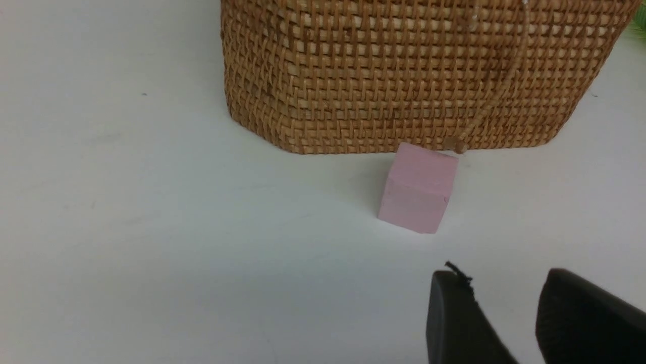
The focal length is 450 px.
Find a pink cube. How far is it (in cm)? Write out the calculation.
Pixel: (425, 168)
Endpoints: (406, 228), (430, 150)
Apparent size = sqrt((430 - 406)^2 + (228 - 150)^2) = 82 px
True size ≈ 4.7 cm
Depth = focal length * true size / apparent size = 450 * 4.7 / 82 = 25.8 cm
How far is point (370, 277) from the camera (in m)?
0.24
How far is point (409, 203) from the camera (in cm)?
25.2
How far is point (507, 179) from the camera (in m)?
0.30
